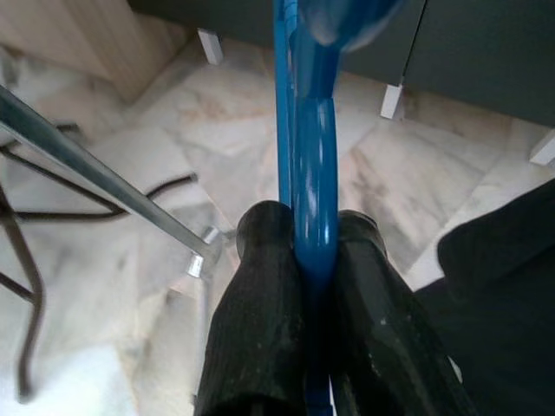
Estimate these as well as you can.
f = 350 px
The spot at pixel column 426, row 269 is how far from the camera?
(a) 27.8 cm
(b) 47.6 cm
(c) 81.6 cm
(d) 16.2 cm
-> (c)
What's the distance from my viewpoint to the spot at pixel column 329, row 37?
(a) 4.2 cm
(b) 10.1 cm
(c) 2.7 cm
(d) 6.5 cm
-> (d)
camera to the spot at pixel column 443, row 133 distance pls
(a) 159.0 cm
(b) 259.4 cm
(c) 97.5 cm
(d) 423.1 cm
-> (c)
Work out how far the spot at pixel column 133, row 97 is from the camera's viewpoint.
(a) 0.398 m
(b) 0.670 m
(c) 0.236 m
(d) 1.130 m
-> (d)
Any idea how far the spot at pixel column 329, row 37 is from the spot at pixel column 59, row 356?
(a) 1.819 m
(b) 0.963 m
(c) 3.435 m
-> (b)
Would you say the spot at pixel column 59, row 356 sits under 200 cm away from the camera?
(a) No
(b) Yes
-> (b)
